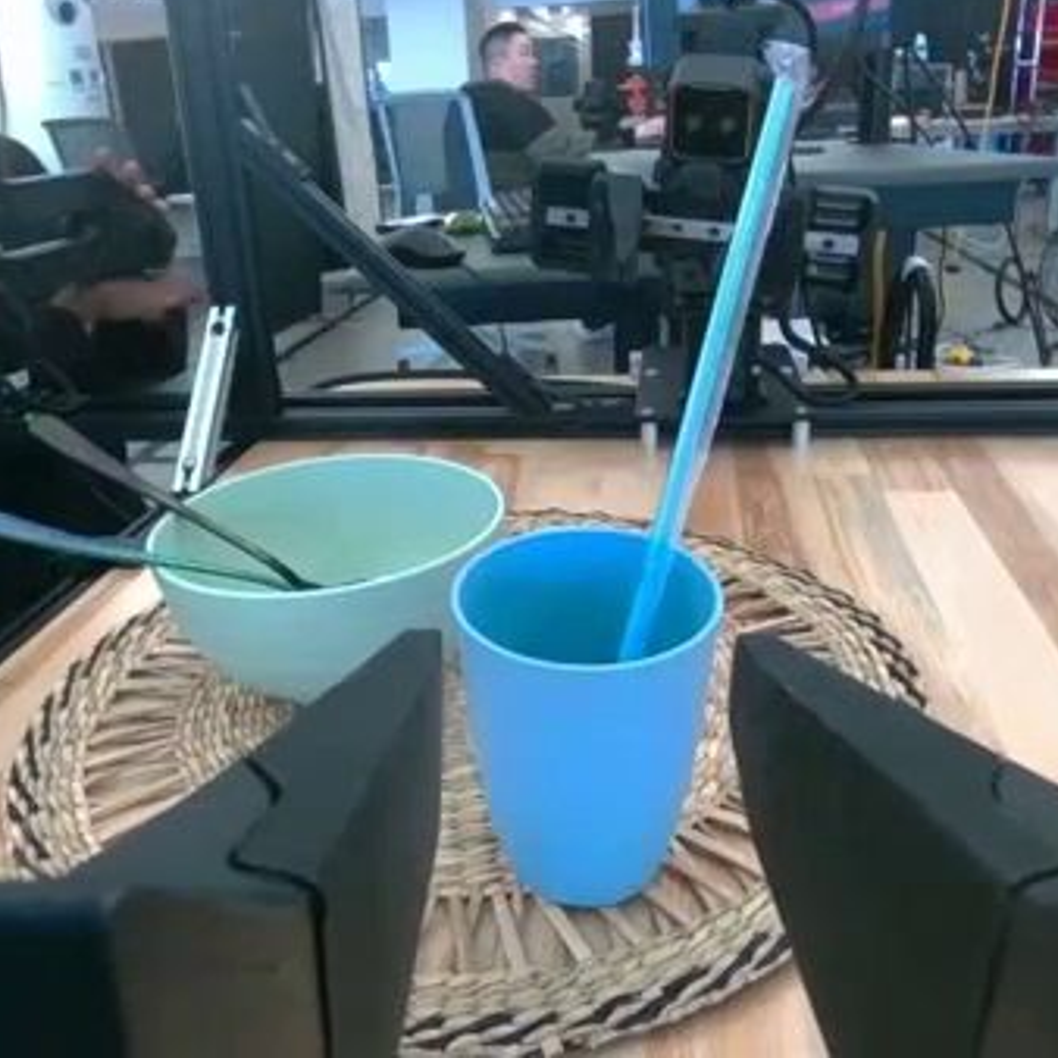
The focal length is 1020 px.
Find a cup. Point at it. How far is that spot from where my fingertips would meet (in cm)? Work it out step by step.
Where the fingertips would meet: pixel (590, 671), depth ≈ 10.9 cm
Cup: pixel (586, 718), depth ≈ 27.3 cm
Forward = object depth - fingertip depth = 27.3 - 10.9 = 16.4 cm
Right of the fingertips ≈ 1.5 cm
Down from the fingertips ≈ 4.1 cm
Distance = √(forward² + right² + down²) = √(16.4² + 1.5² + 4.1²) = 17.0 cm
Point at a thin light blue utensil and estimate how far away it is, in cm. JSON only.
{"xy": [662, 568], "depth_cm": 29.7}
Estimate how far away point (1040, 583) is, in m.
0.511
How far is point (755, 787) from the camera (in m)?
0.097
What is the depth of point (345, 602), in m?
0.371
